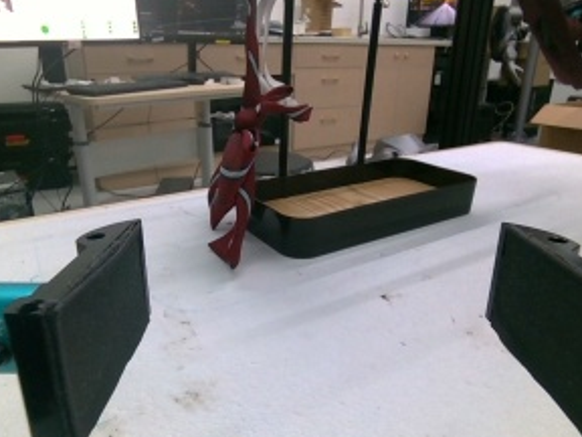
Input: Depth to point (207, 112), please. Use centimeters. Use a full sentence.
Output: The image puts point (207, 112) at a depth of 202.9 cm.
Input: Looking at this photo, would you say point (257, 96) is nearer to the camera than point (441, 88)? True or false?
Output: true
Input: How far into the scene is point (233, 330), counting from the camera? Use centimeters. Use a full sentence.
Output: From where the picture was taken, point (233, 330) is about 22.7 cm away.
